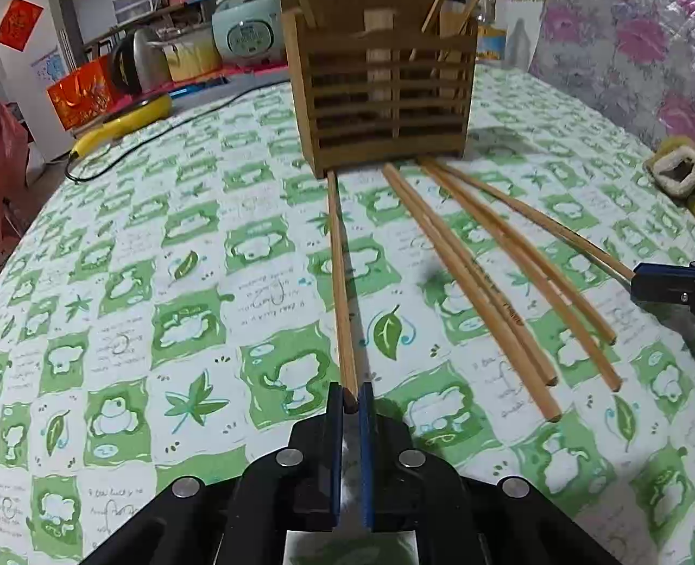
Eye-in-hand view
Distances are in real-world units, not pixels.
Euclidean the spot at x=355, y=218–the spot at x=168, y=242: 133 mm
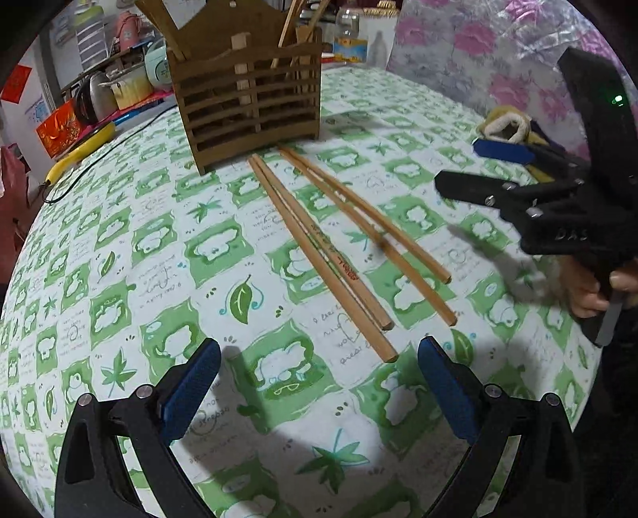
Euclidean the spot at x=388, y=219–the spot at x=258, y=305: 109 mm
